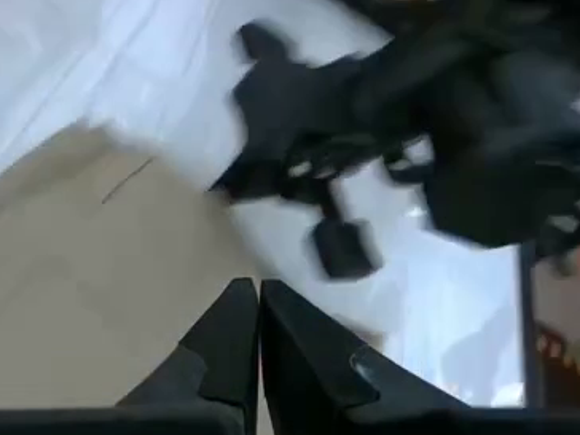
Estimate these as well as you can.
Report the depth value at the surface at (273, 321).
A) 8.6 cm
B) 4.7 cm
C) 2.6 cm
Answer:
A
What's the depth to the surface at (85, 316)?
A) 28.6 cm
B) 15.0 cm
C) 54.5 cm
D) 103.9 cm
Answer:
A
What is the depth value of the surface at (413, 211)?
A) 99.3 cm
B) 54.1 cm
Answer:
B
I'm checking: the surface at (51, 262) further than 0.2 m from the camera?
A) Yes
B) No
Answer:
A
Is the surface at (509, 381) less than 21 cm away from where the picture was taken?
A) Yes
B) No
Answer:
B
